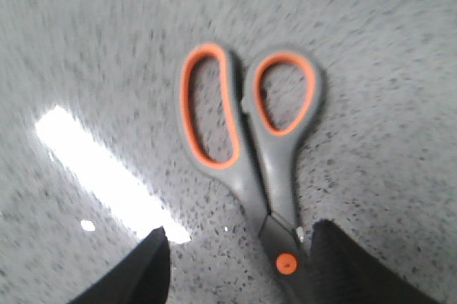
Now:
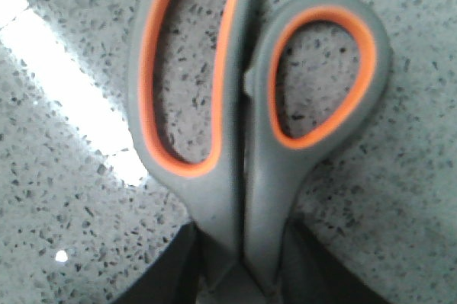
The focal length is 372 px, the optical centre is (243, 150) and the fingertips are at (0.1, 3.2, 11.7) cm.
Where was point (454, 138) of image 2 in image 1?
[386, 118]
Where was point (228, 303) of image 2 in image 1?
[269, 245]
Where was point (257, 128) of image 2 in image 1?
[257, 128]
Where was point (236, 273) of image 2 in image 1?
[269, 221]
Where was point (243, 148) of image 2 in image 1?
[252, 144]
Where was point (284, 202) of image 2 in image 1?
[285, 168]
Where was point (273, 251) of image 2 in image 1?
[289, 202]
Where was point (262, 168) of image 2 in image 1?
[267, 151]
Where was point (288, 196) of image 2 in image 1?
[287, 164]
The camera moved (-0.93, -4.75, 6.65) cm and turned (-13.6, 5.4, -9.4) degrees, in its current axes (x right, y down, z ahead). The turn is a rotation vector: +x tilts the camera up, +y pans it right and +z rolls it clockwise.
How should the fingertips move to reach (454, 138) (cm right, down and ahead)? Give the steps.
Match in image 1: (386, 118)
Lens distortion: small
With the camera's turn undone = (386, 118) rotated by (13.6, -5.4, 9.4) degrees = (363, 50)
Parallax in x = 363 - 454 = -91 px
Pixels from centre = 363 - 243 = 120 px
Depth = (focal length * move right - pixels from centre * move ahead) / parallax = (372 * (-0.93) - 120 * 6.65) / (-91) = (-345.96 - 798) / (-91) = -1143.96 / (-91) = 12.6 cm
Right of the camera = (x - centre x) * depth / focal length = (454 - 243) * 12.6 / 372 = 7.1 cm
Down from the camera = (y - centre y) * depth / focal length = (138 - 150) * 12.6 / 372 = -0.4 cm
From the fingertips = (right, down, depth) - fingertips = (7.1, -0.4, 12.6) - (0.1, 3.2, 11.7) = (7.0, -3.6, 0.9) cm
Would the fingertips close on that exact spot? no
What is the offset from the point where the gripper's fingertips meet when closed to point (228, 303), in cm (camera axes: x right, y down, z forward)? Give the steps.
Match in image 1: (269, 245)
Lens distortion: small
With the camera's turn undone = (269, 245) rotated by (13.6, -5.4, 9.4) degrees = (225, 155)
Parallax in y = 155 - 303 = -148 px
Pixels from centre = 155 - 150 = 5 px
Depth = (focal length * move down - pixels from centre * move ahead) / parallax = (372 * (-4.75) - 5 * 6.65) / (-148) = (-1767 - 33.25) / (-148) = -1800.25 / (-148) = 12.2 cm
Right of the camera = (x - centre x) * depth / focal length = (228 - 243) * 12.2 / 372 = -0.5 cm
Down from the camera = (y - centre y) * depth / focal length = (303 - 150) * 12.2 / 372 = 5.0 cm
From the fingertips = (right, down, depth) - fingertips = (-0.5, 5.0, 12.2) - (0.1, 3.2, 11.7) = (-0.6, 1.8, 0.5) cm
Would the fingertips close on that exact spot? no
